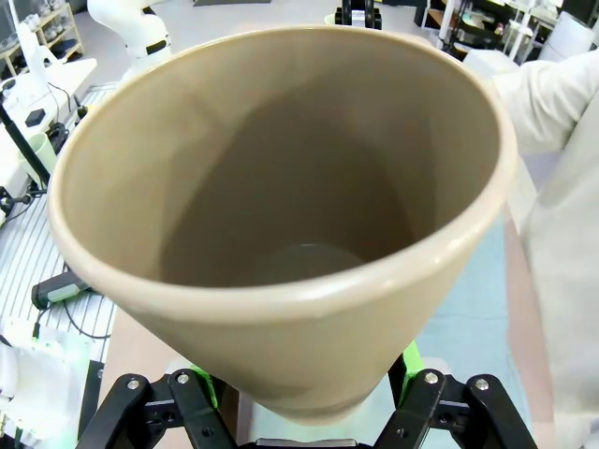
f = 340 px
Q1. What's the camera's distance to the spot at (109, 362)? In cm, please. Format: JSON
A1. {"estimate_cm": 35.6}

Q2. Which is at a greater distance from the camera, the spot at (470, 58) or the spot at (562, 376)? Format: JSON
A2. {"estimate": "spot at (470, 58)"}

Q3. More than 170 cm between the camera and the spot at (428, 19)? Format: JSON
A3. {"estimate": true}

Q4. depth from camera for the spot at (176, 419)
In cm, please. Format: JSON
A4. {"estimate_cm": 8.7}

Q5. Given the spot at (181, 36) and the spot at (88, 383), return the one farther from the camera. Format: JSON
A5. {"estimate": "spot at (181, 36)"}

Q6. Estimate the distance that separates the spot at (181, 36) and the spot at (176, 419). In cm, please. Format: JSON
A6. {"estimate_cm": 326.4}

